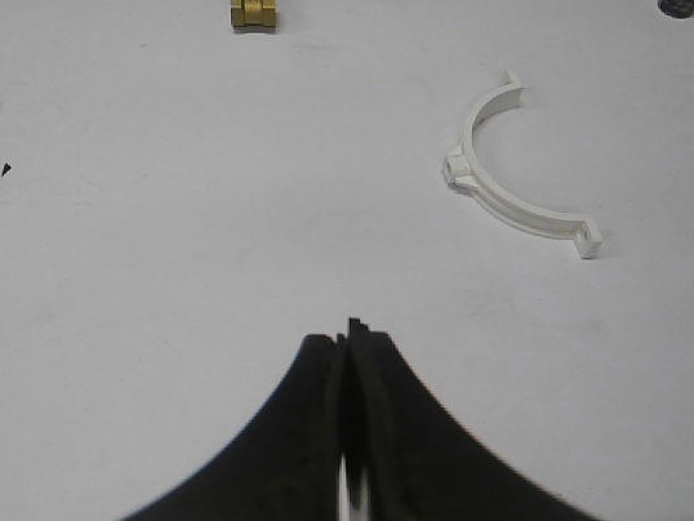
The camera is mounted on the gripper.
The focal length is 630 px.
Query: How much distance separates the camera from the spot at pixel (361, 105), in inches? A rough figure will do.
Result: 18
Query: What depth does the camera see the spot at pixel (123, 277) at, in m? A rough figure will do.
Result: 0.37
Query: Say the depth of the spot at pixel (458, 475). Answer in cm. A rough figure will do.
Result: 7
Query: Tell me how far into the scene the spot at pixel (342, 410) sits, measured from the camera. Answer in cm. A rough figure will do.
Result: 10
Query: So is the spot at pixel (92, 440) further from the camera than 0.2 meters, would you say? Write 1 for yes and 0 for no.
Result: 1
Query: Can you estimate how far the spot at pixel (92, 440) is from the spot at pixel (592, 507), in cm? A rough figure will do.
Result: 25
